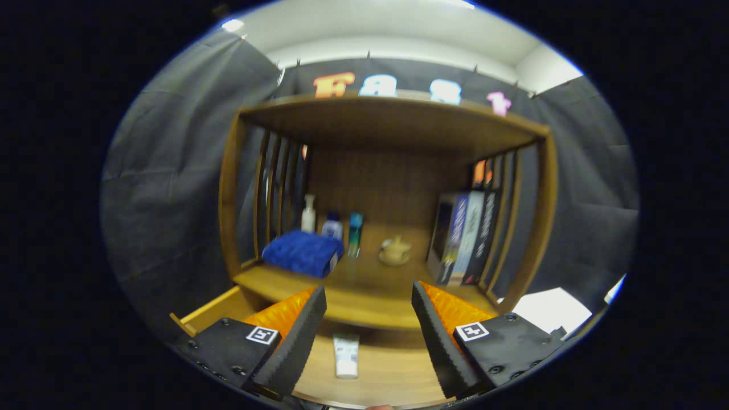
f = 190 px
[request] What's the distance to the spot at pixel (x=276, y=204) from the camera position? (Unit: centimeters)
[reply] Roughly 51.6 centimeters.
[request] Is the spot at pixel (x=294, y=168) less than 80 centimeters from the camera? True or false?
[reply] True.
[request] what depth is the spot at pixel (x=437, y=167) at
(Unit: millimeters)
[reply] Roughly 618 millimeters.
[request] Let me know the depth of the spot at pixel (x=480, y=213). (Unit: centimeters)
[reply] Roughly 41.2 centimeters.
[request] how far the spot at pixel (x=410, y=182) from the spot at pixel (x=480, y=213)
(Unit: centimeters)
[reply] Roughly 29.2 centimeters.
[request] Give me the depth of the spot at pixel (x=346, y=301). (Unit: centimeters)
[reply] Roughly 31.6 centimeters.
